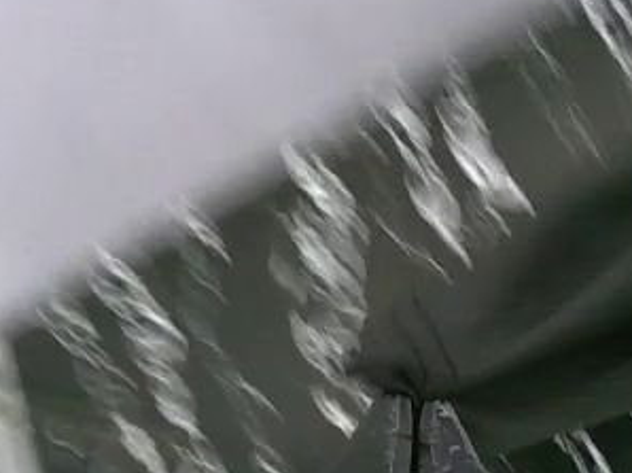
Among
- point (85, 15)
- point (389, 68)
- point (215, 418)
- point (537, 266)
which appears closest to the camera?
point (85, 15)

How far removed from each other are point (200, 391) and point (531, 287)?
0.23 meters

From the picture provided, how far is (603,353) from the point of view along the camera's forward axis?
470 mm

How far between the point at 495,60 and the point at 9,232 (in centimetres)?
34.7

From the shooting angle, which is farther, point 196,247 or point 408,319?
point 196,247

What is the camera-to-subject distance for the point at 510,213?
20.98 inches

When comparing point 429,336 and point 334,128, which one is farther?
point 334,128

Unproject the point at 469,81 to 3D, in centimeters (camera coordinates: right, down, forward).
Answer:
(10.8, -10.7, 58.0)

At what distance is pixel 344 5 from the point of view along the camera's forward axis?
0.52 meters

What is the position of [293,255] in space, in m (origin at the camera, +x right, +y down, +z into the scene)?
(-0.014, 0.014, 0.579)

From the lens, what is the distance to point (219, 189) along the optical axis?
621mm

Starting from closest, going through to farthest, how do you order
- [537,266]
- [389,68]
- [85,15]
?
[85,15] < [537,266] < [389,68]

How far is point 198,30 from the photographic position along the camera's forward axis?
495 mm

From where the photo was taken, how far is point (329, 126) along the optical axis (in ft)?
1.99

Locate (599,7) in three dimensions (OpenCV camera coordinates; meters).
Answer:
(0.195, -0.158, 0.565)

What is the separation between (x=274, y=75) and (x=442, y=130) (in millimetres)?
118

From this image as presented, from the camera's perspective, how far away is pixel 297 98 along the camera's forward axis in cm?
58.0

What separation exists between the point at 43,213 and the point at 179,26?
0.17 metres

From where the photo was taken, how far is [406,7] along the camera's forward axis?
1.792 ft

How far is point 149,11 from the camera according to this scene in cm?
47.0

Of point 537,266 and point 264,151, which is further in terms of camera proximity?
point 264,151

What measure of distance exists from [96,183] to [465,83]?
258mm

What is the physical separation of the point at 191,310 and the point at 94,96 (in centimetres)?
16.2
